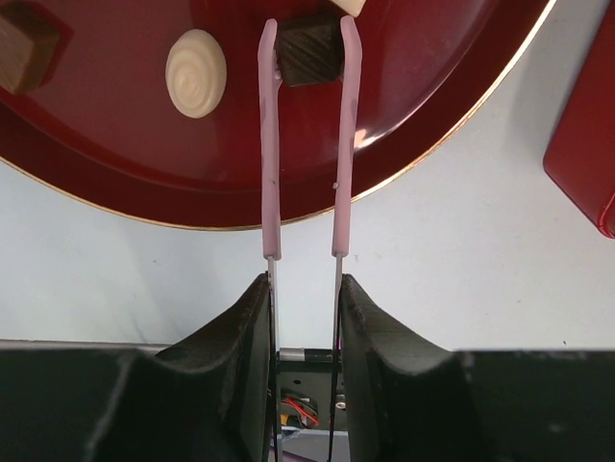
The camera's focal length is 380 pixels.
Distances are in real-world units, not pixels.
- How much distance lies between the point at 575,105 and the point at 396,52, point to point?
- ~8.7 centimetres
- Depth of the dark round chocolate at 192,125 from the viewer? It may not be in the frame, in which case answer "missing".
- missing
- Do you see a dark brown chocolate cube anywhere?
- yes
- In this picture, how far from the camera is the red plate at 126,155? It may not be in the frame, in which case answer "missing".
- ~21.1 centimetres
- From where this photo was taken, how far away is the point at 488,324?
- ~27.4 centimetres
